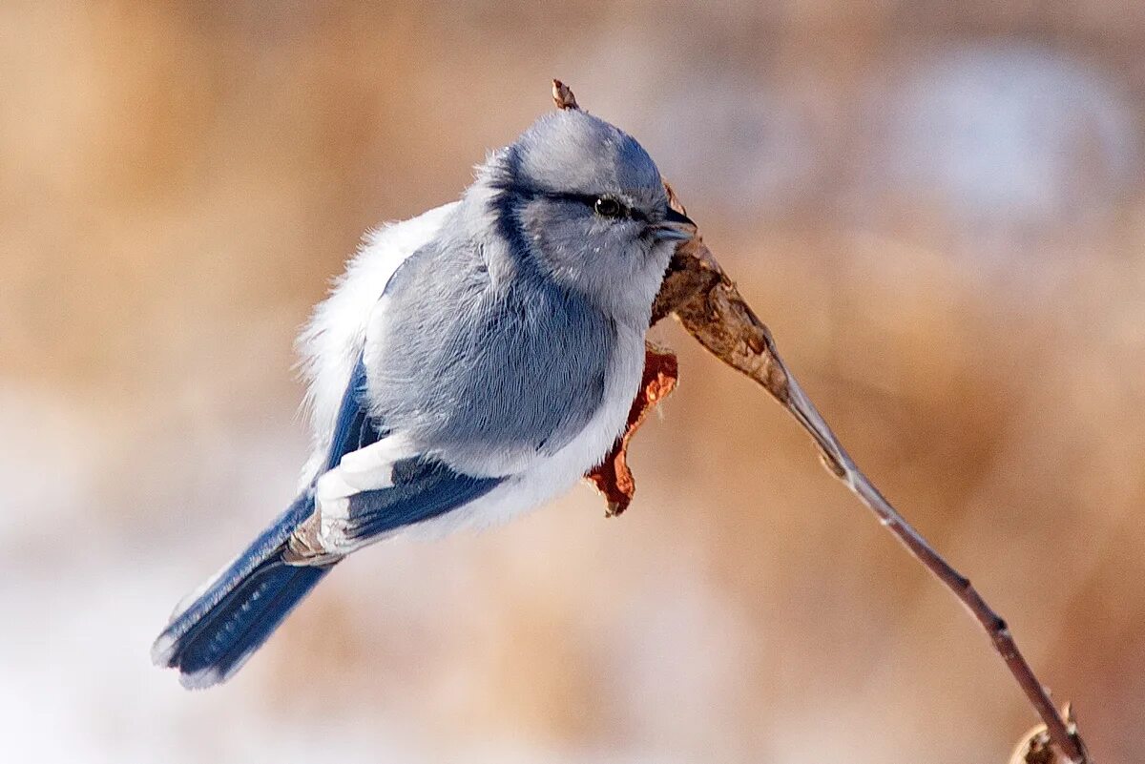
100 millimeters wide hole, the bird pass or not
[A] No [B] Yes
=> B
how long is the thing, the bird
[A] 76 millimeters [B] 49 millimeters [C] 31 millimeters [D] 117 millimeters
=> D
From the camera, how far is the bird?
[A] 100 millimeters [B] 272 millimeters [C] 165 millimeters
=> B
